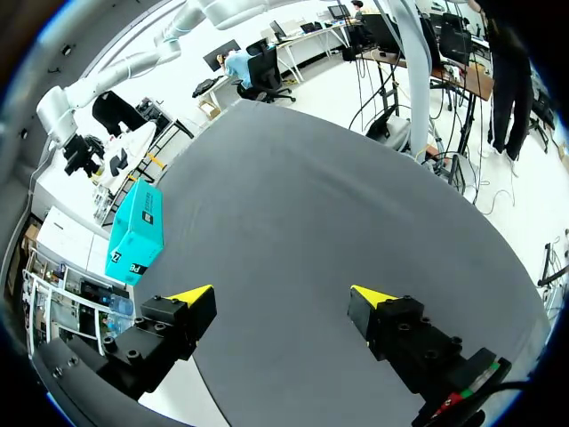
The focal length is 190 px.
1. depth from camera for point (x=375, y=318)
7.1cm
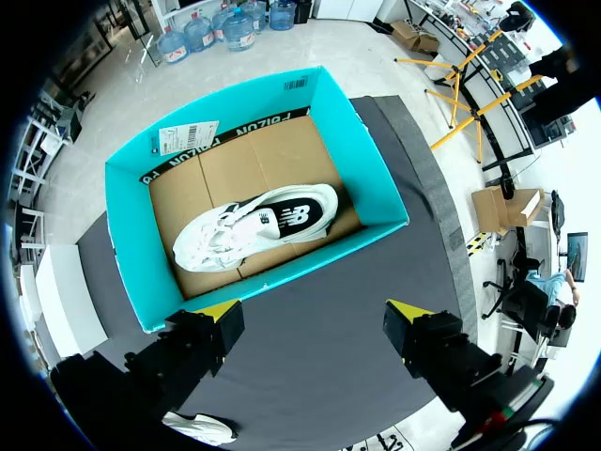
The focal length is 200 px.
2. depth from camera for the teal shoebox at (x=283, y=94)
27.8cm
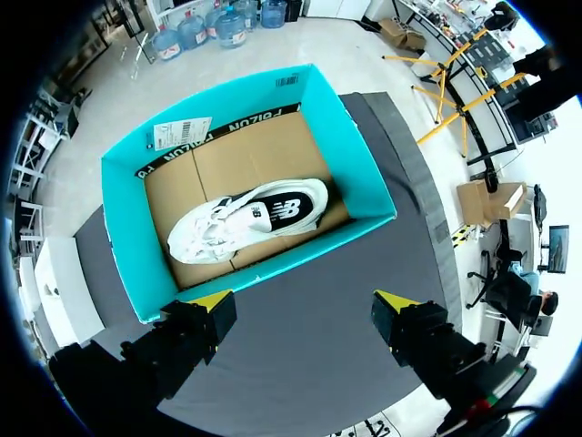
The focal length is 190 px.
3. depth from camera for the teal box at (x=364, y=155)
24.8cm
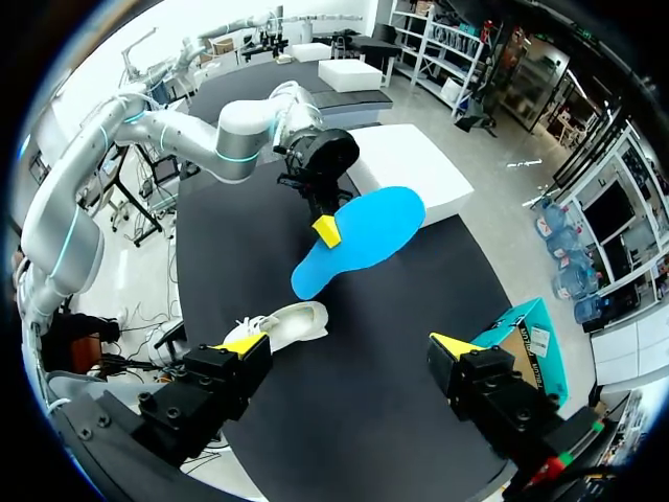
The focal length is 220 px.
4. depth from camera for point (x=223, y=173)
34.4cm
